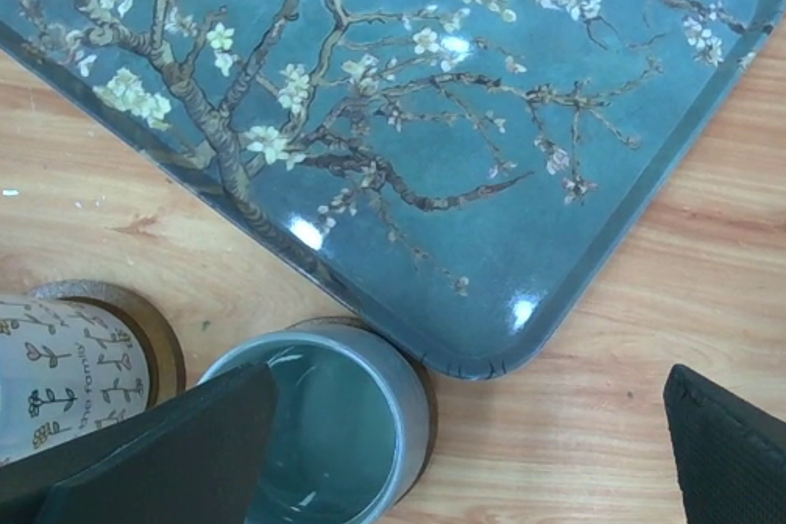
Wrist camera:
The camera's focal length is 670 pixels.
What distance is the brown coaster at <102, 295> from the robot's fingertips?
Something like 29.1 cm.
